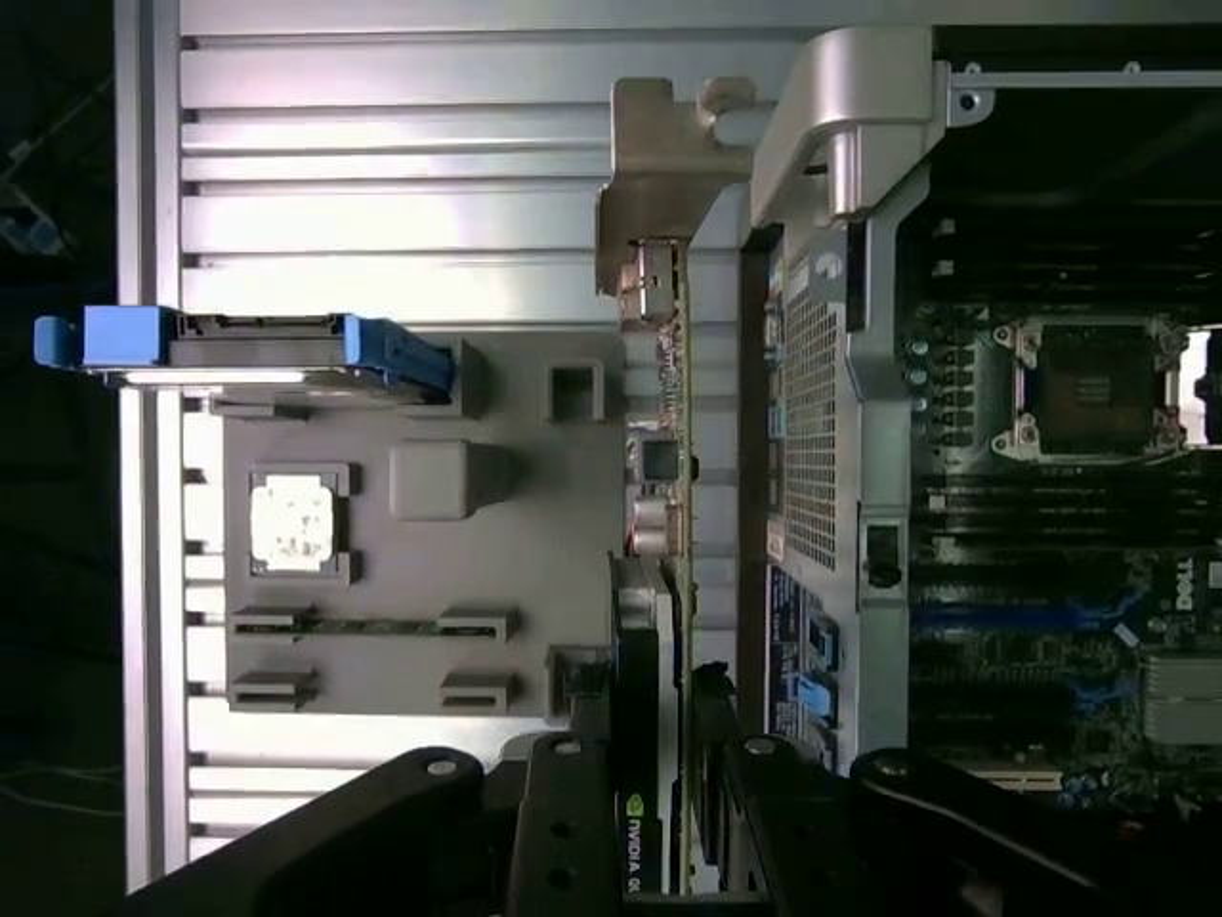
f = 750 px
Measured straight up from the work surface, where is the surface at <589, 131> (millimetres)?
0 mm

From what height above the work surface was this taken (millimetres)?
410 mm

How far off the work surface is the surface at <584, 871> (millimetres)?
334 mm

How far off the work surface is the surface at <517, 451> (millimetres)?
0 mm

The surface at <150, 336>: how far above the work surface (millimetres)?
162 mm

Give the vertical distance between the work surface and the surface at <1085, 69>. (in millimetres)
165 mm

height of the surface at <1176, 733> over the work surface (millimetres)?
18 mm

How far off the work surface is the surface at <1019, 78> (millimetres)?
165 mm

